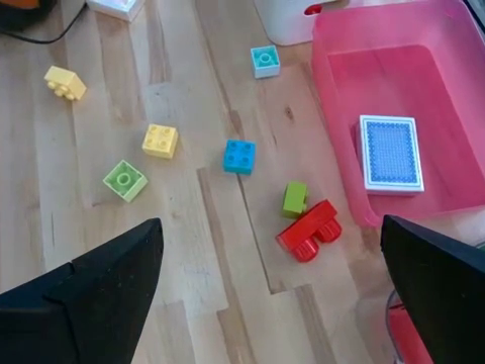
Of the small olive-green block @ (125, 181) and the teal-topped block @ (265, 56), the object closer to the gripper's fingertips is the small olive-green block.
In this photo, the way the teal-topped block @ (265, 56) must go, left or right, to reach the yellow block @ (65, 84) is left.
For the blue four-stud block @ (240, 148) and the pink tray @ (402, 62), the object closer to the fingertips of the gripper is the blue four-stud block.
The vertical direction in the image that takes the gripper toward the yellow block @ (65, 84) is up.
